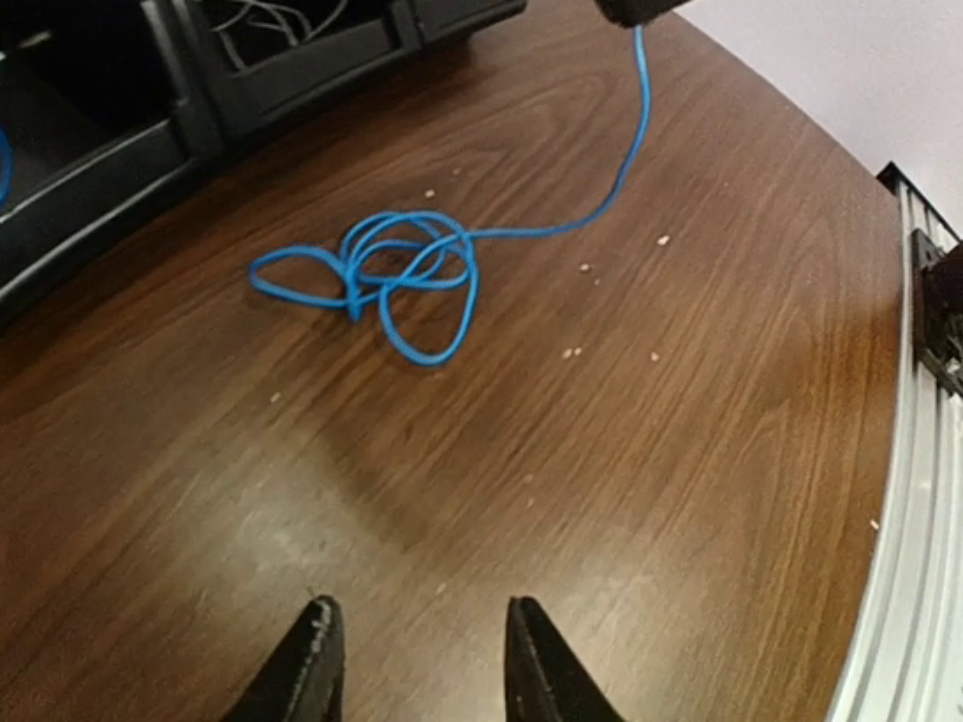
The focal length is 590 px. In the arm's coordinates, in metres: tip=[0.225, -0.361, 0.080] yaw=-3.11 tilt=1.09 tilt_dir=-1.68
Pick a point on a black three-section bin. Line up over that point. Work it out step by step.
Black three-section bin: at (124, 92)
Where the gripper would land: (356, 652)
Gap right in the image ~ -0.111 m
Gap up in the image ~ 0.168 m
Image right, in the arm's axes = (cos(yaw), sin(yaw)) = (cos(-3.11), sin(-3.11)) = (-1.000, -0.032)
Image up, in the arm's axes = (-sin(yaw), cos(yaw)) = (0.032, -1.000)
Move = gap right * image right + gap up * image up = -0.111 * (-1.000, -0.032) + 0.168 * (0.032, -1.000) = (0.116, -0.164) m
Goal = tip + move = (0.225, -0.361) + (0.116, -0.164) = (0.341, -0.525) m
Distance to move = sqrt(0.116**2 + (-0.164)**2) = 0.201 m
Lined up before the move (within 0.02 m)? 0.201 >= 0.02, so no
